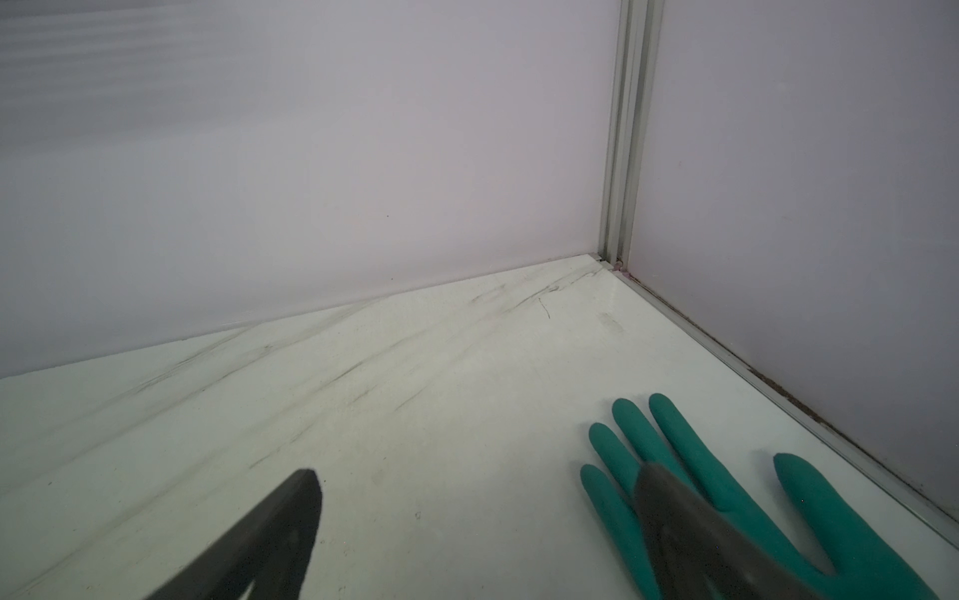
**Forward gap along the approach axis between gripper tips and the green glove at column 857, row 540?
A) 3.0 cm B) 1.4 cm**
A

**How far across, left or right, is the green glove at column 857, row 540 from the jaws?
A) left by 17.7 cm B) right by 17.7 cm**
B

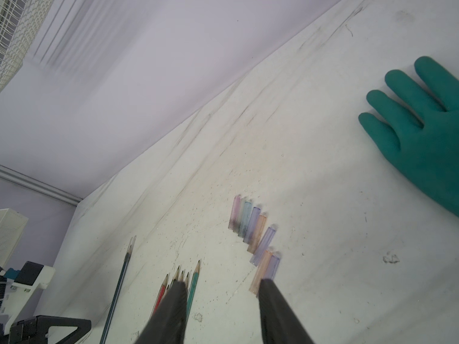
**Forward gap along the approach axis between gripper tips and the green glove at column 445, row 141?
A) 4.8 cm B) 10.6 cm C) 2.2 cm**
B

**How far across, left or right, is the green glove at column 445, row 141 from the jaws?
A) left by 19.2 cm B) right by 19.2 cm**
B

